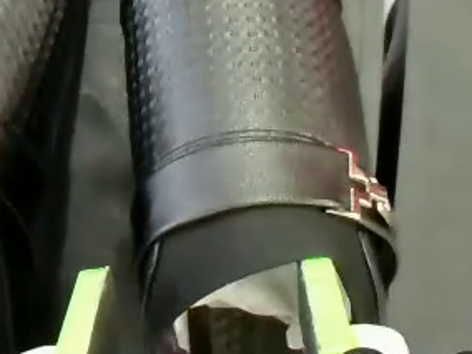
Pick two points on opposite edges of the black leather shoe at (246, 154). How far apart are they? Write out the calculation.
True span ≈ 7.3 cm
Edge pixels: (135, 165), (367, 144)
Apparent span = √((367 − 135)² + (165 − 144)²) = 233 px
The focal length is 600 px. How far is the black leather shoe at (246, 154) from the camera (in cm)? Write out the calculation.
Depth = focal length × true span / apparent span = 600 × 7.3 / 233 = 18.8 cm
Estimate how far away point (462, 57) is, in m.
0.245
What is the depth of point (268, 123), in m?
0.175
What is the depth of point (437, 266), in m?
0.248
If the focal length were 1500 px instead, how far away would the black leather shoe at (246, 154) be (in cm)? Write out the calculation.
Depth = focal length × true span / apparent span = 1500 × 7.3 / 233 = 47.0 cm
